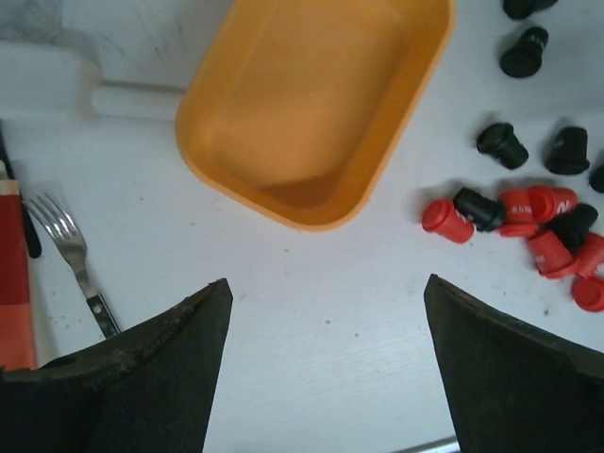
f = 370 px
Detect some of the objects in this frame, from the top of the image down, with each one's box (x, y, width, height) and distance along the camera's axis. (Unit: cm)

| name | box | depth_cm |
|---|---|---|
| orange plastic tray | [176, 0, 279, 231] | 35.0 |
| black plastic cap | [499, 27, 49, 51] | 34.5 |
| white plastic spatula | [0, 42, 182, 79] | 28.7 |
| black plastic cap | [477, 124, 51, 46] | 34.3 |
| black plastic cap | [545, 126, 45, 50] | 35.4 |
| black-handled utensil | [0, 127, 42, 132] | 32.6 |
| red plastic cap | [528, 186, 51, 37] | 34.9 |
| black plastic cap | [453, 188, 53, 44] | 34.6 |
| red plastic cap | [499, 190, 35, 35] | 35.3 |
| fork with black handle | [25, 193, 96, 145] | 33.2 |
| red plastic cap | [422, 199, 53, 44] | 33.9 |
| black plastic cap | [546, 204, 52, 49] | 35.6 |
| red plastic cap | [498, 223, 41, 15] | 34.9 |
| red plastic cap | [528, 230, 49, 49] | 35.8 |

